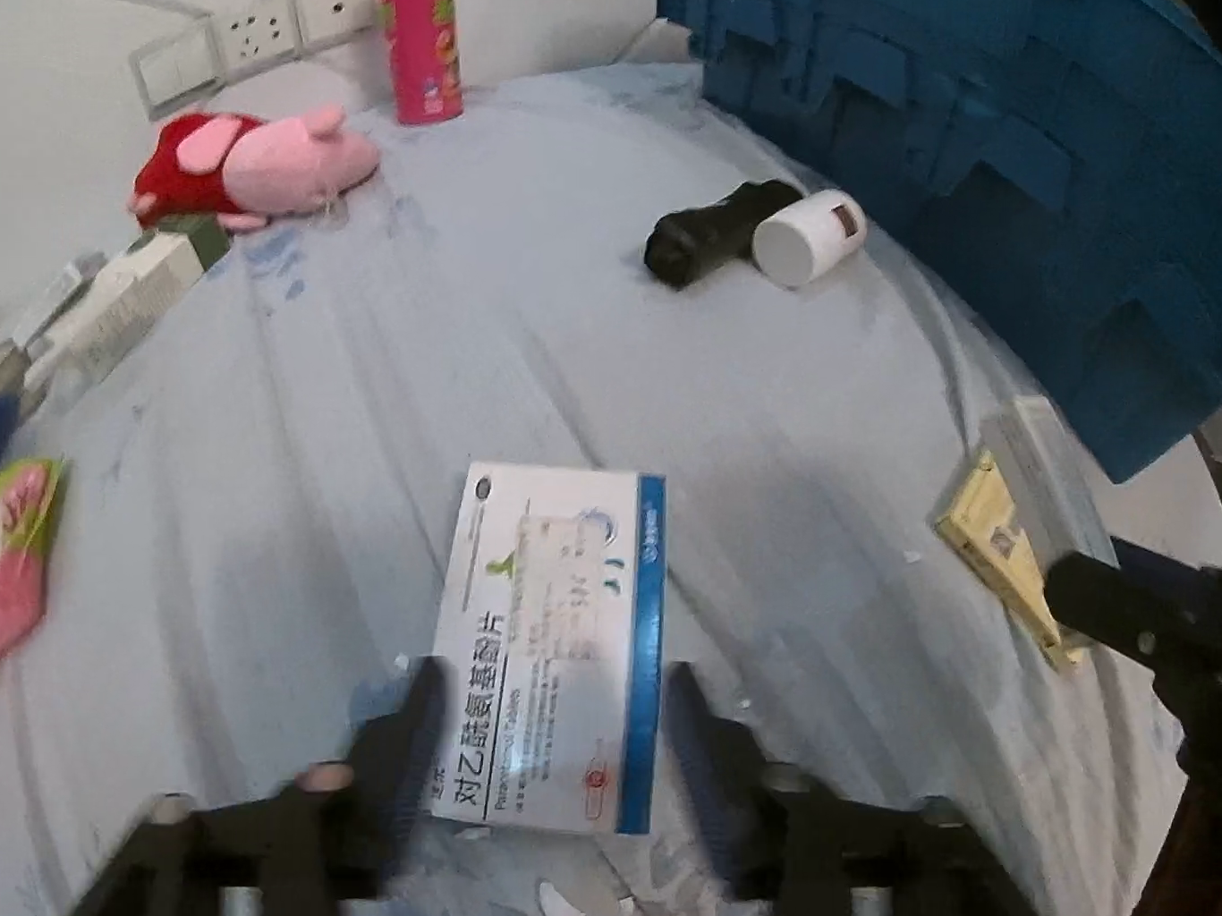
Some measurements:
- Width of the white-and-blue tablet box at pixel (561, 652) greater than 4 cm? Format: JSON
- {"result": true}
